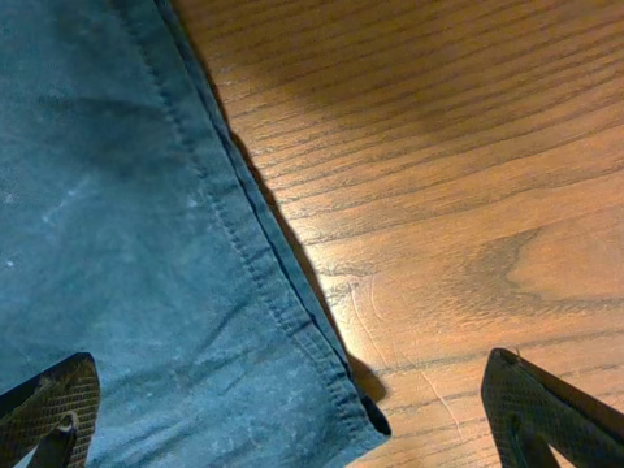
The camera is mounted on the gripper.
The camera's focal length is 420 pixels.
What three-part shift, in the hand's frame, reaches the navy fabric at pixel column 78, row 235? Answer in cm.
8.3 centimeters to the left, 0.1 centimeters up, 7.8 centimeters forward
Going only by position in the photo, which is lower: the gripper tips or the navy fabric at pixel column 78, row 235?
the gripper tips
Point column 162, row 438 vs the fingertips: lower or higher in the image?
lower
